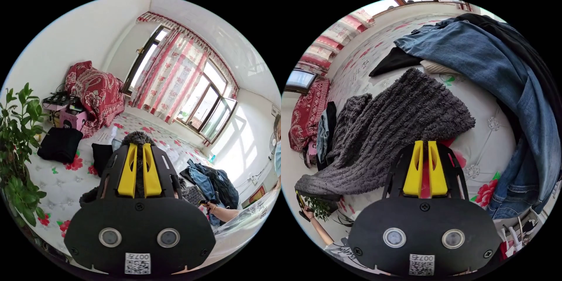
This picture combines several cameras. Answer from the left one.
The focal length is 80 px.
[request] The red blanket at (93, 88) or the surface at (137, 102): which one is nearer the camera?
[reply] the red blanket at (93, 88)
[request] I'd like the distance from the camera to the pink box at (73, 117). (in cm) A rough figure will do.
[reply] 47 centimeters
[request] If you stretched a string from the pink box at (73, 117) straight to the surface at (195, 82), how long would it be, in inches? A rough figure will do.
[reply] 84 inches
